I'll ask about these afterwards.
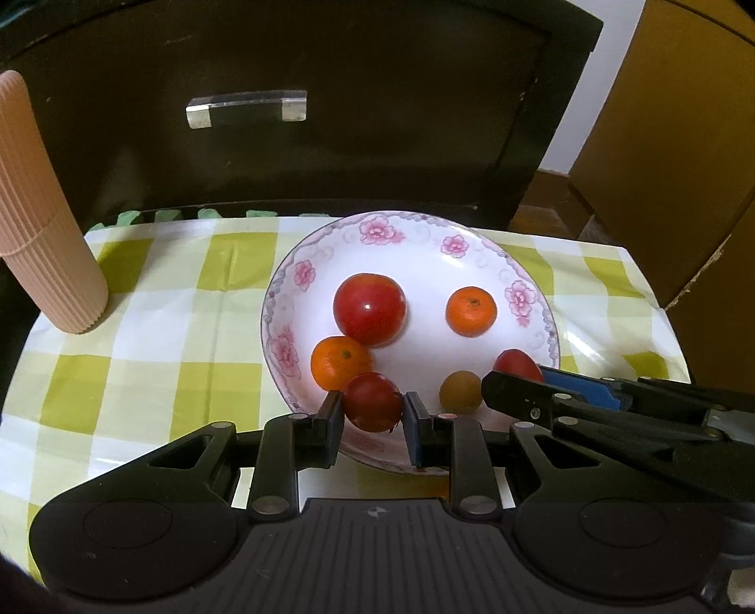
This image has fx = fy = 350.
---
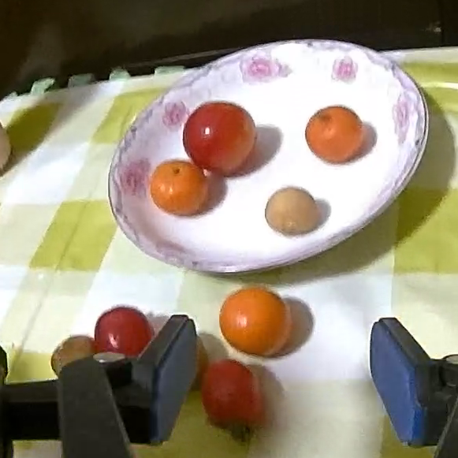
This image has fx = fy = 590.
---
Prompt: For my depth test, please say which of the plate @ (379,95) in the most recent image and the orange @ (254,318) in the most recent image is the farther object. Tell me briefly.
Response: I think the plate.

